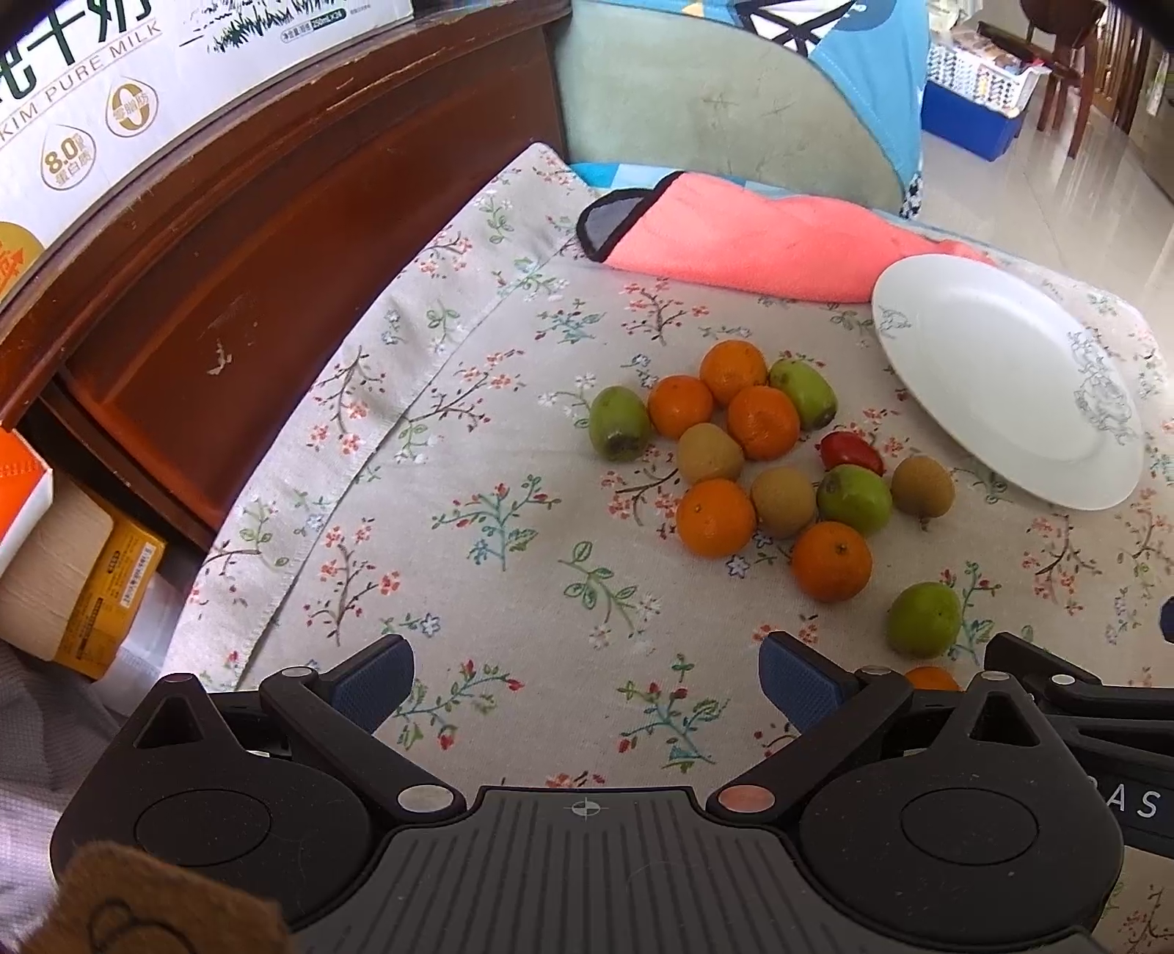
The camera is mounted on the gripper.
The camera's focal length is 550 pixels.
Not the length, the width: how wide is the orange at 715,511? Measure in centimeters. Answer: 3.1cm
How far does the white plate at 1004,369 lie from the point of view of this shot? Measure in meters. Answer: Estimated at 0.254m.
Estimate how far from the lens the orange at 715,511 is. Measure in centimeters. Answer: It's roughly 20.7cm from the lens.
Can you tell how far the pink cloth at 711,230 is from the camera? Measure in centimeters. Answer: That's 30.4cm.
